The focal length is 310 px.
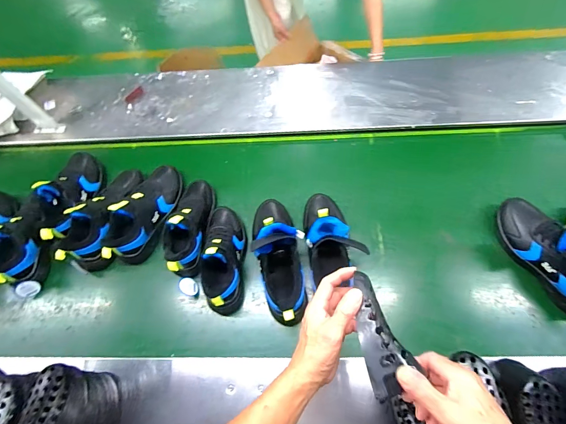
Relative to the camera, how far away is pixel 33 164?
98.6 cm

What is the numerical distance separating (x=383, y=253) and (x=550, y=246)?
339mm

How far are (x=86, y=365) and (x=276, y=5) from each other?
143.1cm

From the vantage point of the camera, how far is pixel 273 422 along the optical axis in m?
0.35

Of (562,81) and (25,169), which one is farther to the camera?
(25,169)

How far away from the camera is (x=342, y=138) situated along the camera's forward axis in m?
0.88

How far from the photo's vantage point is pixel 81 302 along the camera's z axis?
76.0cm

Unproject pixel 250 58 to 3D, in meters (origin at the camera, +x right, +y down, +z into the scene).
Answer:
(-0.169, -0.822, 1.746)

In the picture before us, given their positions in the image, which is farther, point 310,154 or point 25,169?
point 25,169

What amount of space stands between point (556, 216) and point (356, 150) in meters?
0.49

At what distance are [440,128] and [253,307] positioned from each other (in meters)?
0.67

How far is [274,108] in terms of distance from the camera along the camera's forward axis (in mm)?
921

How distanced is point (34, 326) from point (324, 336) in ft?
2.49

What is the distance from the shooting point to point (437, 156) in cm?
81.2

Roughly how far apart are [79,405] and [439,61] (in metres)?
1.20

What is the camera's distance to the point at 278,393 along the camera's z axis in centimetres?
36.3

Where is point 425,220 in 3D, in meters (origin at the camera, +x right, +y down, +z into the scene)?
(0.350, 0.022, 0.761)

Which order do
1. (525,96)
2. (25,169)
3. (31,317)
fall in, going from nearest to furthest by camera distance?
1. (31,317)
2. (525,96)
3. (25,169)

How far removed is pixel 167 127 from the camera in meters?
0.91

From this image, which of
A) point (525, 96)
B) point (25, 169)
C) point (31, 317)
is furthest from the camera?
point (25, 169)

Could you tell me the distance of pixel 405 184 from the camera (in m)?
0.81

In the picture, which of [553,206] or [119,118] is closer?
[553,206]

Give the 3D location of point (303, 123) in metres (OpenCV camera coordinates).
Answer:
(0.060, -0.249, 0.900)
